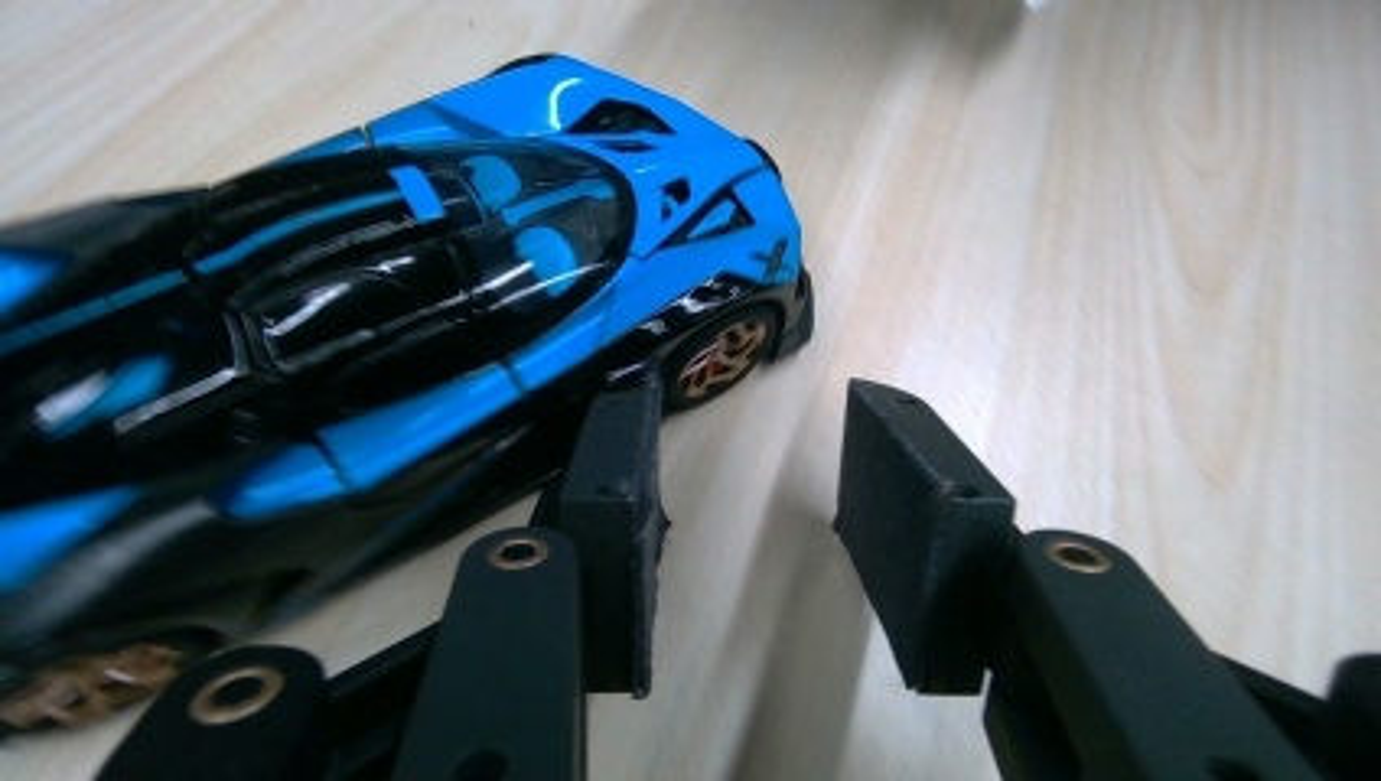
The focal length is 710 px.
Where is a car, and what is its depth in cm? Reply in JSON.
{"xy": [317, 340], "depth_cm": 7.7}
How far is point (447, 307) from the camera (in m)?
0.093
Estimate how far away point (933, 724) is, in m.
0.098
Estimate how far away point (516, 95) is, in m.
0.104
